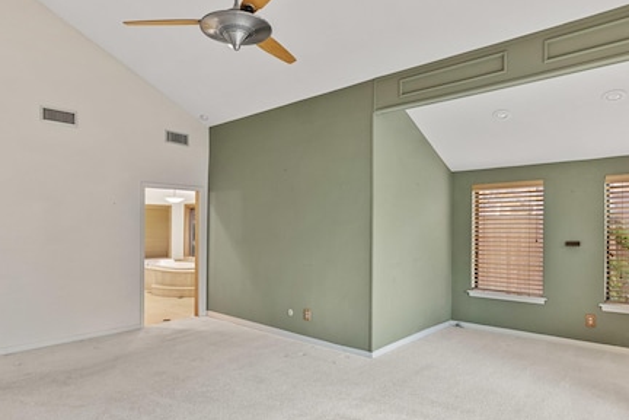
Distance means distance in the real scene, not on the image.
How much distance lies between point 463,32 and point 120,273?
4758 mm

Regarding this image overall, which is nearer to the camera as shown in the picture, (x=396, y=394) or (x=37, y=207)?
(x=396, y=394)

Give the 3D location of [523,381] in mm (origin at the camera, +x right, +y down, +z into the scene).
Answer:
(1895, 1562, 3758)

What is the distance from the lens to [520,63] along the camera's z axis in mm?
3603

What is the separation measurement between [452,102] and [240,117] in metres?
2.91

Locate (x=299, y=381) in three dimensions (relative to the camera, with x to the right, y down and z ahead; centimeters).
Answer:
(-14, 155, 368)

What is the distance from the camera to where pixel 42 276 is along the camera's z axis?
4.67m

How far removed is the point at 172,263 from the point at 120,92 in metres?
5.21

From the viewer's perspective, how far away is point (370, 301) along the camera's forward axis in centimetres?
444

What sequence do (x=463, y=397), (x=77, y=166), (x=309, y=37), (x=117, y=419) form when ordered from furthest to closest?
(x=77, y=166) > (x=309, y=37) > (x=463, y=397) > (x=117, y=419)

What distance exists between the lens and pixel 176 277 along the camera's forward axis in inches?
322

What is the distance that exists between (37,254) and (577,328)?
21.0ft

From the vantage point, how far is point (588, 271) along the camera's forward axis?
4984mm

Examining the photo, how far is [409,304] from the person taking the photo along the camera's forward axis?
507 cm

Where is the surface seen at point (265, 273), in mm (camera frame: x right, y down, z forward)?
(-660, 861, 5541)

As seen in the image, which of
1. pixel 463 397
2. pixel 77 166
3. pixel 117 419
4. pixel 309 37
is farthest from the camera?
pixel 77 166

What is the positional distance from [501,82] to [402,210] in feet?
5.87

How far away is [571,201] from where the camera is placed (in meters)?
5.15

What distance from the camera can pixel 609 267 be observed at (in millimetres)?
4907

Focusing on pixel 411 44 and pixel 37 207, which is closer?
pixel 411 44

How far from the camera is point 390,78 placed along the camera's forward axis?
175 inches

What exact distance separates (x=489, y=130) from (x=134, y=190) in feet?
14.8

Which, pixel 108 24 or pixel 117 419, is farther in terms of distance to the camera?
pixel 108 24
